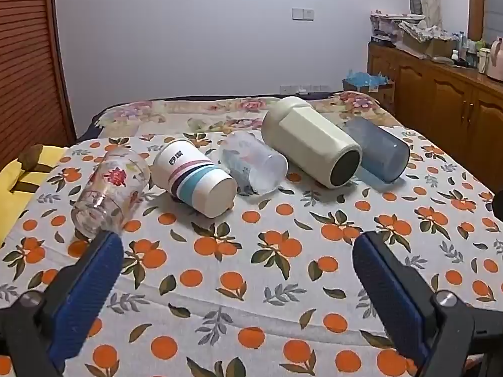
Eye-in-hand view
Which of these two is further from the camera: the white striped cup seen at 191,177, the cream flask seen at 309,142?
The cream flask.

Set the gripper width for the cream flask seen at 309,142: how wide is it, in cm?
7.6 cm.

From the image, estimate how long the cream flask seen at 309,142 really is. Answer in cm.
15.1 cm.

What's the depth to the blue tumbler seen at 380,152, in cm?
39.3 cm.

